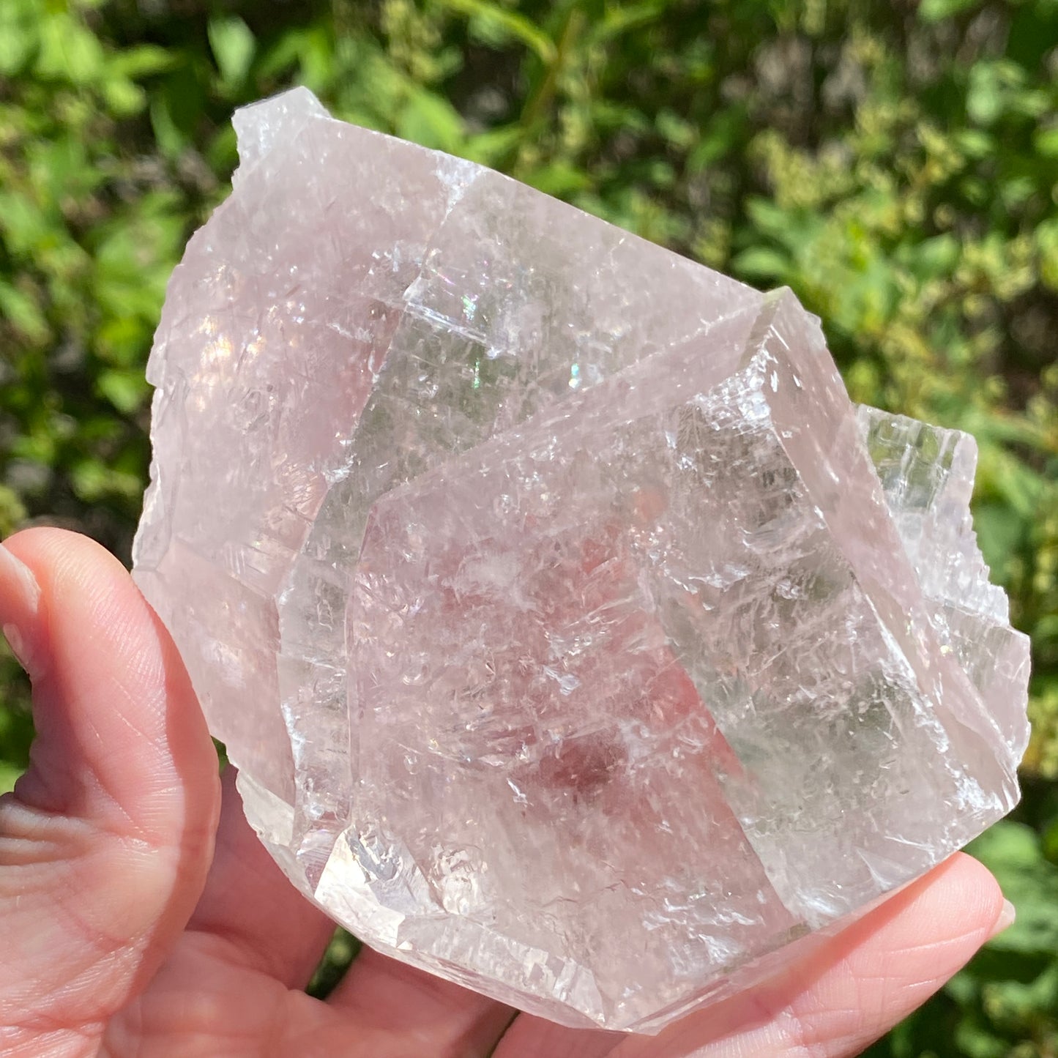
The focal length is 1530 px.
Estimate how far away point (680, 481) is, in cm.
14.3
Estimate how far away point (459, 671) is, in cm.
14.7
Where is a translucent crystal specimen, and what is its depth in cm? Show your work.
Location: (554, 585)
Endpoints: (192, 242), (884, 889)
Size in pixels = sqrt((884 - 192)^2 + (889 - 242)^2) = 947 px
Actual size ≈ 9.2 cm
Depth = focal length * actual size / size in pixels = 1530 * 9.2 / 947 = 14.9 cm
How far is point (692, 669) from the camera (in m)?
0.14
